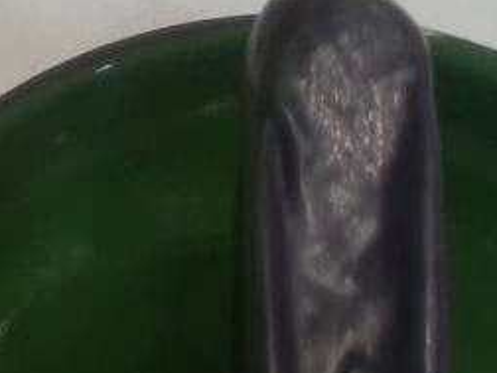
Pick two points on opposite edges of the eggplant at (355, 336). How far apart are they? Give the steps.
True size ~ 2.9 cm
Edges: (247, 335), (444, 337)
Apparent size = sqrt((444 - 247)**2 + (337 - 335)**2) = 197 px
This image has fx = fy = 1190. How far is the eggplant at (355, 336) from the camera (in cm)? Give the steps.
Depth = focal length * true size / apparent size = 1190 * 2.9 / 197 = 17.5 cm
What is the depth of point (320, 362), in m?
0.169
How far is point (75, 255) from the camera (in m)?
0.299
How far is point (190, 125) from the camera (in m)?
0.299
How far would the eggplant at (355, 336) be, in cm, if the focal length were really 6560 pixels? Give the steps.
Depth = focal length * true size / apparent size = 6560 * 2.9 / 197 = 96.6 cm
